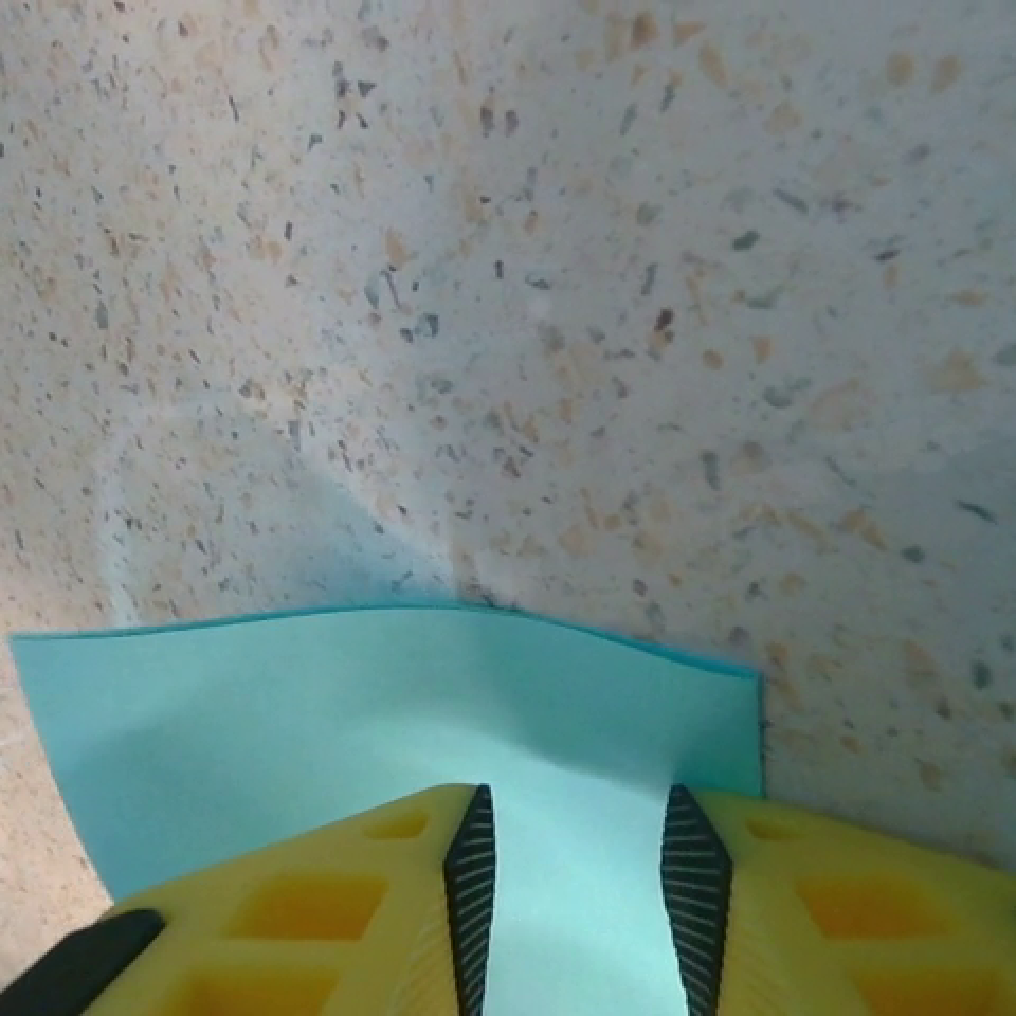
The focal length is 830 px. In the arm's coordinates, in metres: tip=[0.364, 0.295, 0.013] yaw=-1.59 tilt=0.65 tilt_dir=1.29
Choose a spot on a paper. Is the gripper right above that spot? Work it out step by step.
Paper: pixel (202, 741)
Where the gripper would land: (613, 800)
Error right in the image: about -0.095 m
Error up in the image: about -0.028 m (measured parallel to the ground, though from here the point appears above the landing spot)
Image right, in the arm's axes = (cos(yaw), sin(yaw)) = (cos(-1.59), sin(-1.59)) = (-0.019, -1.000)
Image up, in the arm's axes = (-sin(yaw), cos(yaw)) = (1.000, -0.019)
Move = error right * image right + error up * image up = -0.095 * (-0.019, -1.000) + (-0.028) * (1.000, -0.019) = (-0.026, 0.096) m
Target = tip + move = (0.364, 0.295) + (-0.026, 0.096) = (0.338, 0.391) m
Length of the move = sqrt((-0.026)^2 + 0.096^2) = 0.099 m
Lined up (within 0.02 m)? 0.099 >= 0.02, so no
